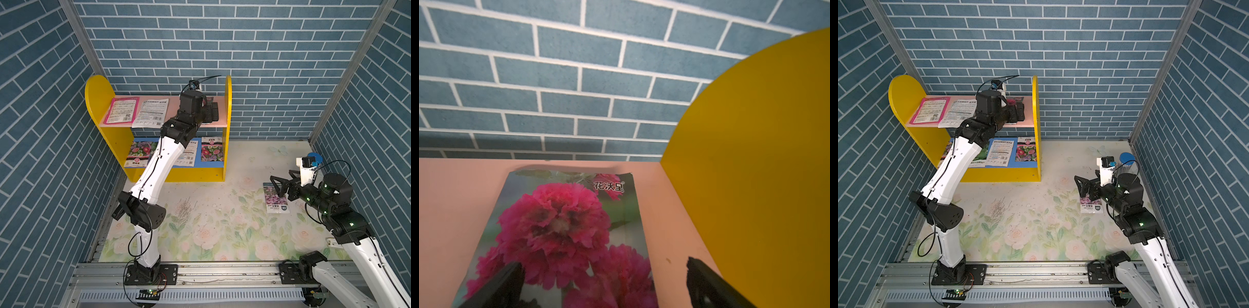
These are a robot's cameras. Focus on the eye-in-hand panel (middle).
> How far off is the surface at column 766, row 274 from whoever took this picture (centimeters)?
10.2cm
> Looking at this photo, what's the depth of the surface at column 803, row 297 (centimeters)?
8.8cm
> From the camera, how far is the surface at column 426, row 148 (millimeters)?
277mm
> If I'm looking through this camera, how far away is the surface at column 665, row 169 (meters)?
0.199m
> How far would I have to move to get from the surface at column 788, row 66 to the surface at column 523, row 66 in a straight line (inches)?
11.2in
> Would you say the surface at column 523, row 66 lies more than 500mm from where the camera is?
No
